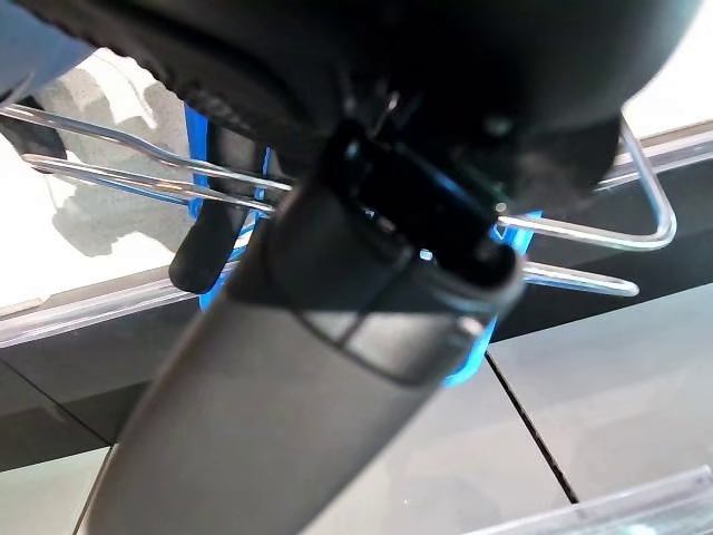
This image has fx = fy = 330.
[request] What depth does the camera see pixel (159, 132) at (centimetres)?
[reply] roughly 43.8 cm
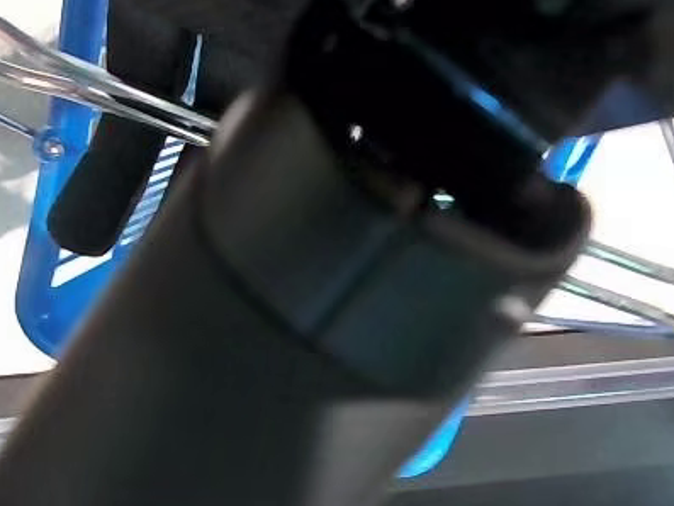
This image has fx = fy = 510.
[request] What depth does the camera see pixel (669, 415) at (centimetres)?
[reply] roughly 62.2 cm
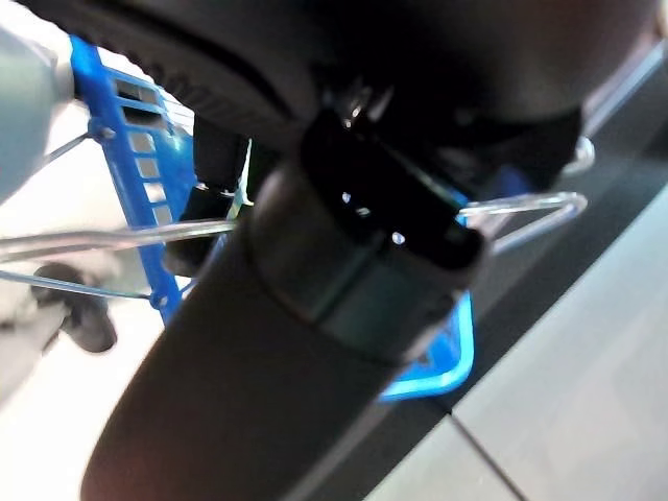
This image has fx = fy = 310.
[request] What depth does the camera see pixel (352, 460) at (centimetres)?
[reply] roughly 65.4 cm
